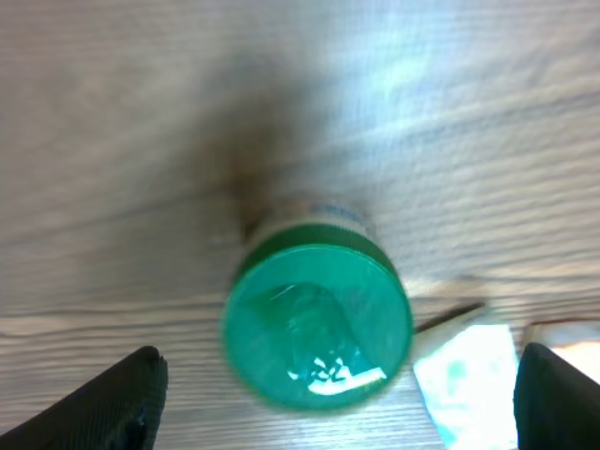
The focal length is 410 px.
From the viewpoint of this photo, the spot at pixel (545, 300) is 22 centimeters away.
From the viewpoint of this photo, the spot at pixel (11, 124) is 21 centimeters away.
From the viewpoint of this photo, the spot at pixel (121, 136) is 21 centimeters away.
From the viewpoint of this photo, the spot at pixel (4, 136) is 21 centimeters away.
